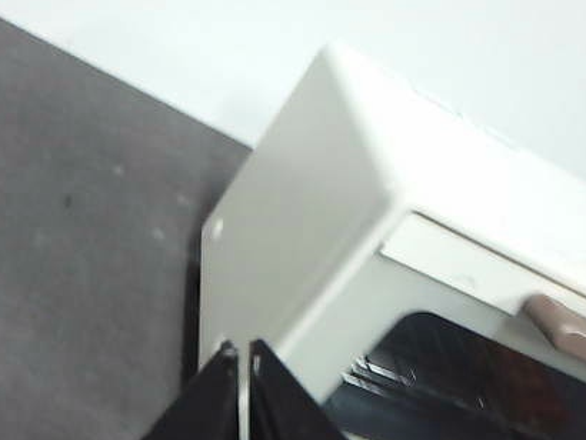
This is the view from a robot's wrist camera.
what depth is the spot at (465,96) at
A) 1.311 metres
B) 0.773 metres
B) 0.773 metres
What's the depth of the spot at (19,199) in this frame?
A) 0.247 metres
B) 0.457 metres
B) 0.457 metres
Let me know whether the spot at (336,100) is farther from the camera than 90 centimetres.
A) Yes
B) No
B) No
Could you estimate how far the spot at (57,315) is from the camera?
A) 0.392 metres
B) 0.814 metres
A) 0.392 metres
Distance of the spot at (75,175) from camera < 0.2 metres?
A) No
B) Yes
A) No
